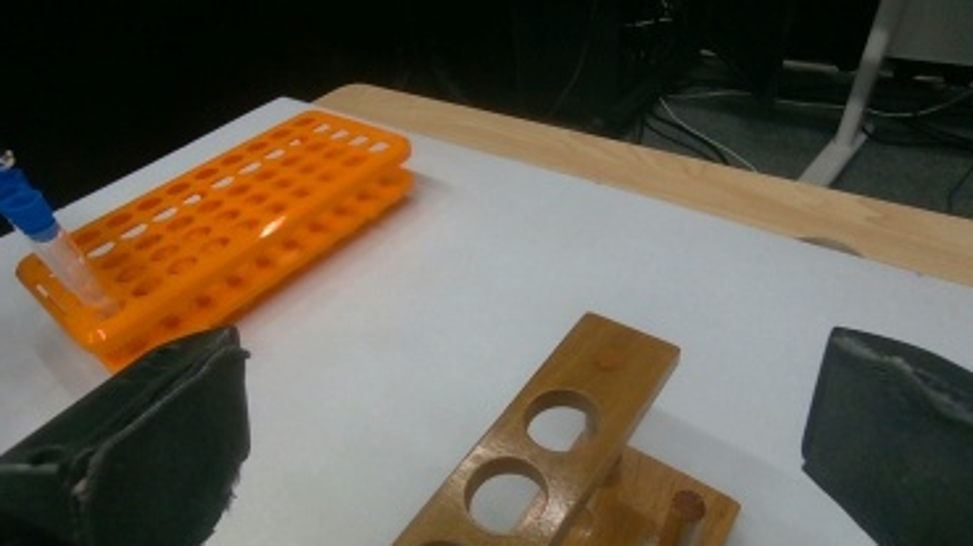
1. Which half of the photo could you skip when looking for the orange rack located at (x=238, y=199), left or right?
right
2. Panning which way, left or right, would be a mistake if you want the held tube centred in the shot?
right
